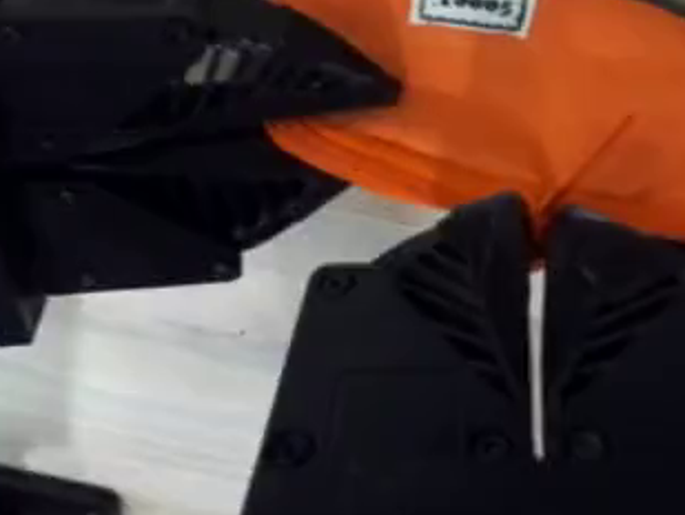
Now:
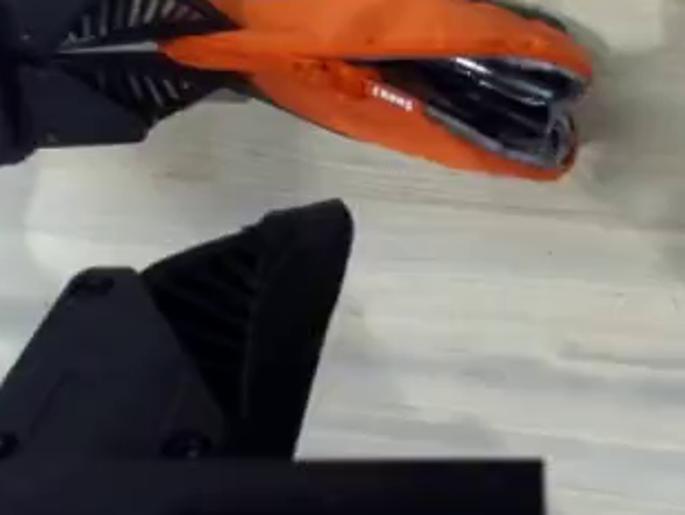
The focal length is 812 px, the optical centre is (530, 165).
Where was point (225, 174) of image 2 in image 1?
hidden
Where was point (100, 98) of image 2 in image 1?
[164, 224]
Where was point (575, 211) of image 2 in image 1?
out of view
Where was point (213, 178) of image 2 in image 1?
hidden
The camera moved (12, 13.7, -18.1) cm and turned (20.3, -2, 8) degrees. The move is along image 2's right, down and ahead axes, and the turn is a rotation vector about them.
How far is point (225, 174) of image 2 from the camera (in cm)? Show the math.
Same point in image 1: hidden, so can't triangulate
Depth: about 50.4 cm
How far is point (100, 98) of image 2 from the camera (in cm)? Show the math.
Same point in image 1: (164, 224)
Lens distortion: small
Corrected for the turn = (164, 224) rotated by (-20.3, 2, -8) degrees = (195, 586)
Disparity in y = 586 - 98 = 488 px
Pixels from centre = 586 - 165 = 421 px
Depth = (focal length * move down - pixels from centre * move ahead) / disparity = (812 * 13.7 - 421 * (-18.1)) / 488 = (11124.4 - (-7620.1)) / 488 = 18744.5 / 488 = 38.4 cm
